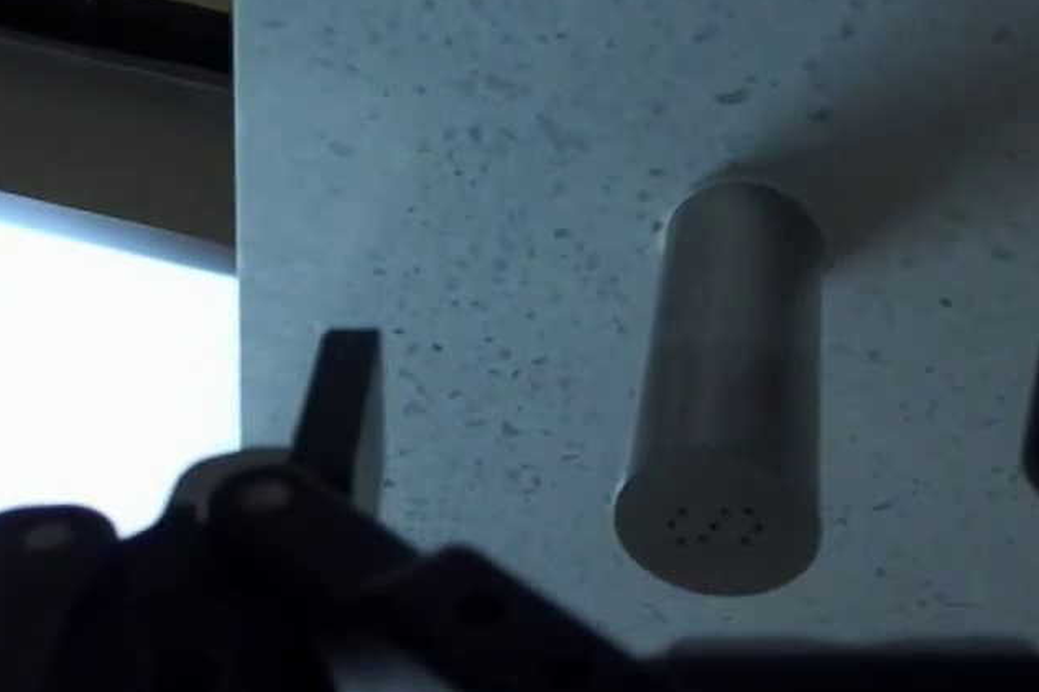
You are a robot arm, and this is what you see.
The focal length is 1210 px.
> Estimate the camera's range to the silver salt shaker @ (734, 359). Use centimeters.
roughly 20.4 centimeters
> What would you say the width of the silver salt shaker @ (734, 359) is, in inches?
roughly 1.2 inches
